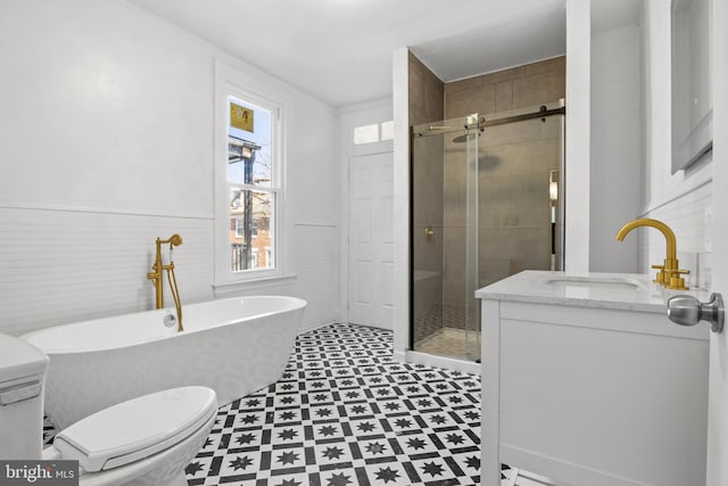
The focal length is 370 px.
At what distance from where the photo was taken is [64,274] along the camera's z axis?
2318 millimetres

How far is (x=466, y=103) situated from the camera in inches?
155

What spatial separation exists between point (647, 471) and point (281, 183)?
3.61 meters

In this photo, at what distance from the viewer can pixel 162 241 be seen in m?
2.77

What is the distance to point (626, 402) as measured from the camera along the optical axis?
42.9 inches

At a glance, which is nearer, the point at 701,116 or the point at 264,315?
the point at 701,116

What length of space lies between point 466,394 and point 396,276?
3.81ft

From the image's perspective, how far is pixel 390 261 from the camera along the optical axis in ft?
14.5

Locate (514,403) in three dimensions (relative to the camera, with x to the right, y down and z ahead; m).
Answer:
(0.52, 0.56, 1.29)

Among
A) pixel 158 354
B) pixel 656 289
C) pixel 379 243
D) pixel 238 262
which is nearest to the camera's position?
pixel 656 289

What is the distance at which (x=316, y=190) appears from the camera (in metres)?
4.46

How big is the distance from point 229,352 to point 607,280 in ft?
7.26

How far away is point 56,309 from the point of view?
228cm

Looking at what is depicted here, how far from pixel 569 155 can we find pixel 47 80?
3.42 metres

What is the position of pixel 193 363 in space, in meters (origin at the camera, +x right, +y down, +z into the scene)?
(-1.01, 0.72, 2.20)

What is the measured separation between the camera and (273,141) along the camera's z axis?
155 inches

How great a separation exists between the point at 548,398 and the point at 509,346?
0.20 meters

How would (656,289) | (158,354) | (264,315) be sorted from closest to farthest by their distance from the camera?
(656,289) → (158,354) → (264,315)

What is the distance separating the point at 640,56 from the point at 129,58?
12.5 ft

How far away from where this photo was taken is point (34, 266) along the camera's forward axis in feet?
7.20

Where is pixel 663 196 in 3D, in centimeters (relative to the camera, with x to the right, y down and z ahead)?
(154, -24, 191)

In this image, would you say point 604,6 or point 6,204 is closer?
point 6,204

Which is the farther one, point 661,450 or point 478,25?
point 478,25
